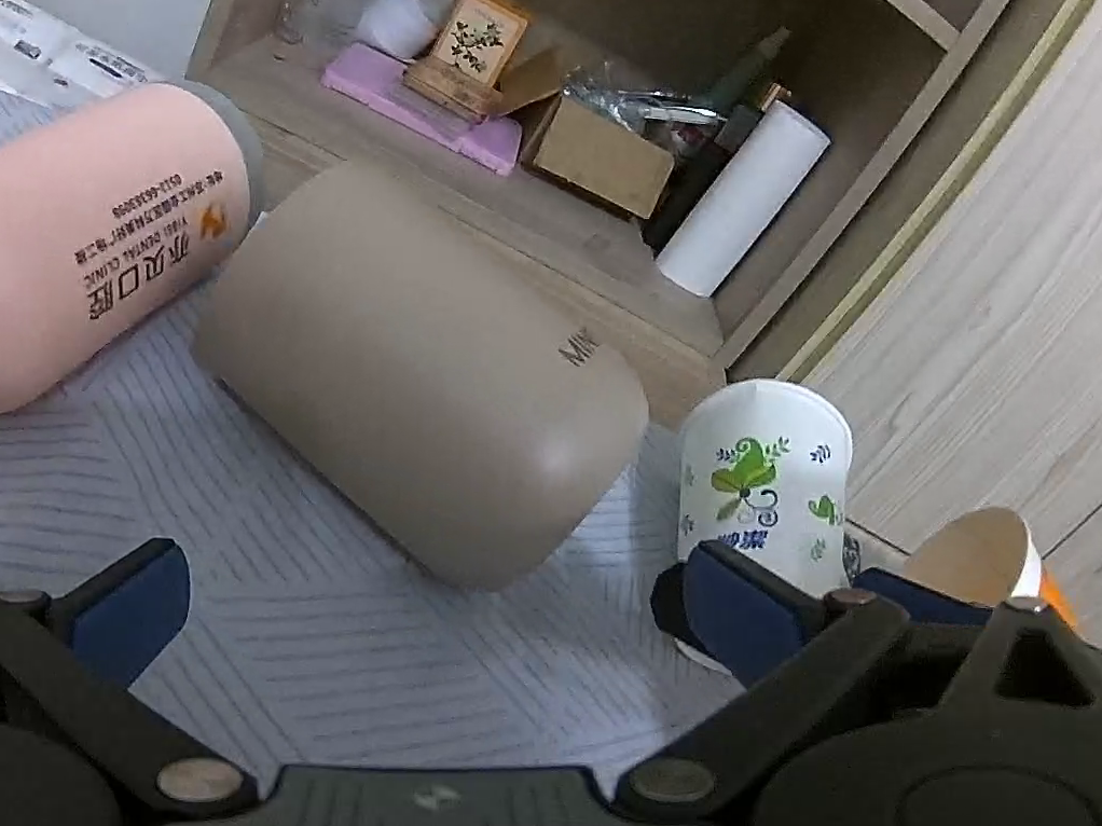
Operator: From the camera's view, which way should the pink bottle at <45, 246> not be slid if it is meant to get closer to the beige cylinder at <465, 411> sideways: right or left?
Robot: left
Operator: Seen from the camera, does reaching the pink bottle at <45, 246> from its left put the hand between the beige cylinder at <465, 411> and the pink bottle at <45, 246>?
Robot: no
